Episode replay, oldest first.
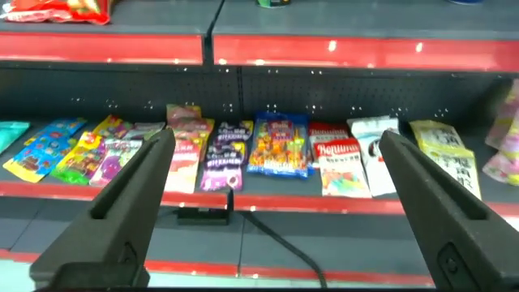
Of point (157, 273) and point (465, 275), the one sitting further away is point (157, 273).
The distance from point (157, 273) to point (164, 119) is 56.5 cm.
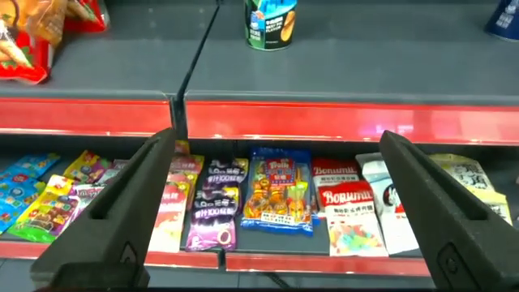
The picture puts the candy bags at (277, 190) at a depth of 63.0 cm.
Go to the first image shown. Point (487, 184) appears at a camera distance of 69.7 cm.
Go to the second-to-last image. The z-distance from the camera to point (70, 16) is 40.5 cm.
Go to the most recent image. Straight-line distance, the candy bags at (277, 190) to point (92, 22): 47.4 cm.
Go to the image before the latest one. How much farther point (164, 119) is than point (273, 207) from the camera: 20.2 cm.
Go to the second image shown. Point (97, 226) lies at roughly 7.4 cm from the camera.
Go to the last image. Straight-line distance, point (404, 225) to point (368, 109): 43.6 cm.
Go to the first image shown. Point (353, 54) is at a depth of 37.2 cm.
